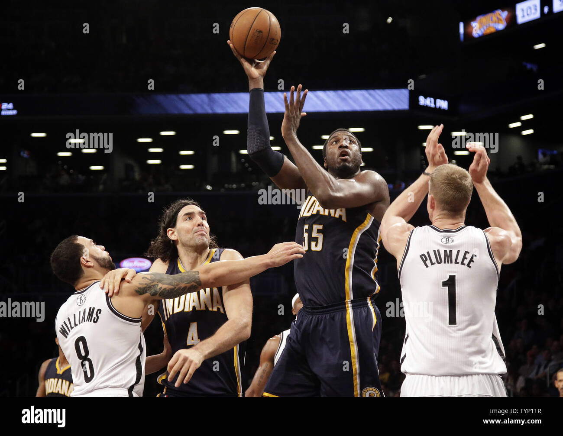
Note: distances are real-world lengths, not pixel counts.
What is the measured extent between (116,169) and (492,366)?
15.0m

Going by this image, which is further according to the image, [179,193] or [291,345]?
[179,193]

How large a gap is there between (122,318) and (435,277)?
178cm

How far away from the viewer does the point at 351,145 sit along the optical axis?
4.40m

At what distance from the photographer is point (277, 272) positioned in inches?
500

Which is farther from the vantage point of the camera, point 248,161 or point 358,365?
point 248,161

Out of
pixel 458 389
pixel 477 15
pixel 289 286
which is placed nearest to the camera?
pixel 458 389

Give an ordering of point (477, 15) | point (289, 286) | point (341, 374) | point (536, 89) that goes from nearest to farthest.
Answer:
point (341, 374) → point (289, 286) → point (536, 89) → point (477, 15)

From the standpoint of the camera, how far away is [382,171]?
51.5 ft

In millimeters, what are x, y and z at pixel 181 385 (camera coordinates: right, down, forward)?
(-646, 1078, 3990)

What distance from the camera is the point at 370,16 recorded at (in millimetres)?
17234

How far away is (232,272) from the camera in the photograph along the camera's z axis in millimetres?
3818

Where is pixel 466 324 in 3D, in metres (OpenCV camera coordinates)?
(0.97, 0.56, 3.24)

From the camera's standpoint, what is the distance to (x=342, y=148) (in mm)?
4371

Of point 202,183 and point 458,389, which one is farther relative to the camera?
point 202,183

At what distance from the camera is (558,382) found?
596 cm

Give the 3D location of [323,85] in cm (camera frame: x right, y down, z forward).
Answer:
(103, -322, 1509)

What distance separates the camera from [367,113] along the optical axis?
1519 centimetres

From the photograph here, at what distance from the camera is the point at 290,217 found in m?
14.5

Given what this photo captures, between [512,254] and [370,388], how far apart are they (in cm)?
124

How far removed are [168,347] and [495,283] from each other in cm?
221

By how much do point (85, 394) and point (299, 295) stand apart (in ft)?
5.21

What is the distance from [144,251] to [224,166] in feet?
14.1
